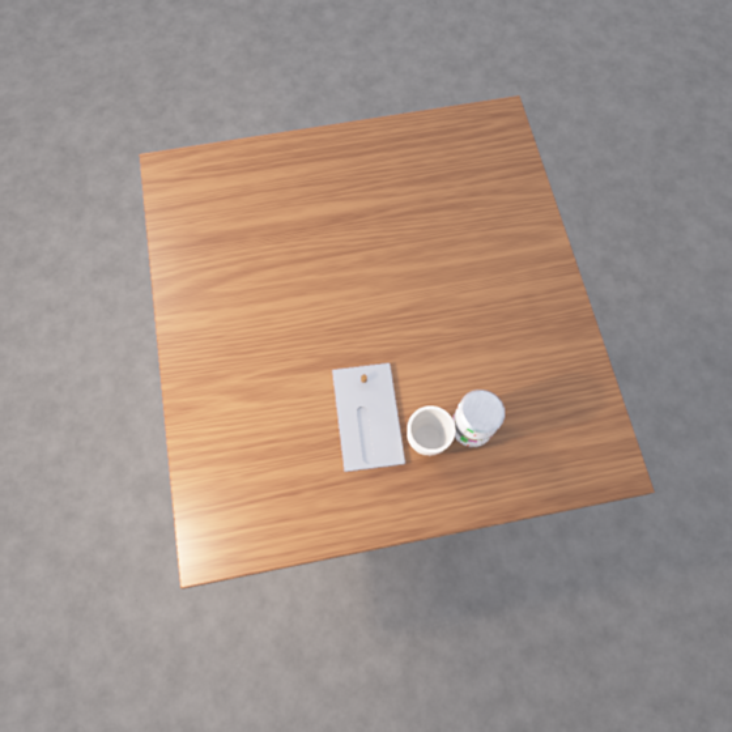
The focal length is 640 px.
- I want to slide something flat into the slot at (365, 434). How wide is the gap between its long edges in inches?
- 0.8 inches.
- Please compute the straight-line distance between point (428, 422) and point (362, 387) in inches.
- 5.2 inches.
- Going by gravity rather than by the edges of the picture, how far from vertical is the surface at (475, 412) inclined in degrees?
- 90 degrees.
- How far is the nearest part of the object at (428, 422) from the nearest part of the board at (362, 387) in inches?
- 0.6 inches.
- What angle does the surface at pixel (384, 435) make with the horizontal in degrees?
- 0 degrees.
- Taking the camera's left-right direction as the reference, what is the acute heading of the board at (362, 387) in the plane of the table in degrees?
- 82 degrees.
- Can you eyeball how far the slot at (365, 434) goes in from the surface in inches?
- 0.3 inches.
